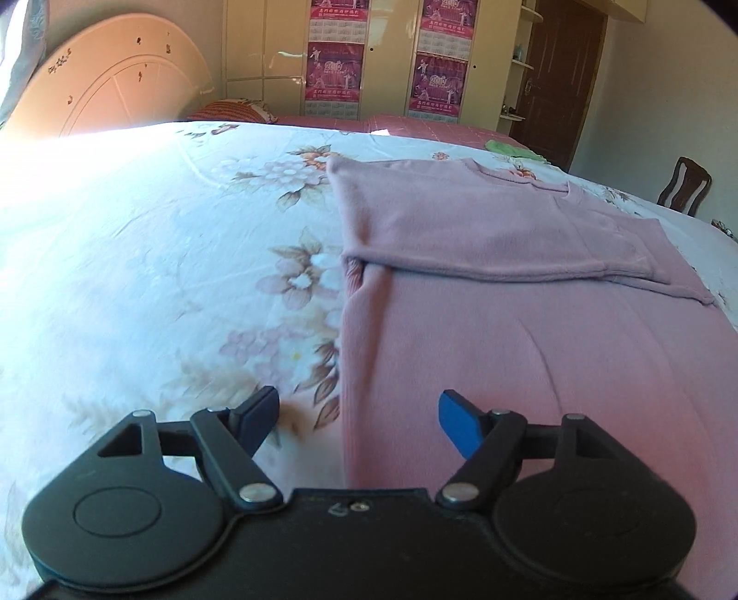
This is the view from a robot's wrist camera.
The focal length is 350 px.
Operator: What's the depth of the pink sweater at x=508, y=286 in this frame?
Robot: approximately 9.3 in
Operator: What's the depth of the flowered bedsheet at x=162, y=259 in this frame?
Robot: approximately 8.7 in
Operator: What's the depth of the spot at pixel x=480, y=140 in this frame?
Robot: approximately 63.0 in
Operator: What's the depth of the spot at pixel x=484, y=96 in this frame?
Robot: approximately 82.9 in
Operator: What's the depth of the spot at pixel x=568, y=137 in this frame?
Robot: approximately 105.5 in
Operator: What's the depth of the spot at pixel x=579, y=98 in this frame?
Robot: approximately 93.2 in
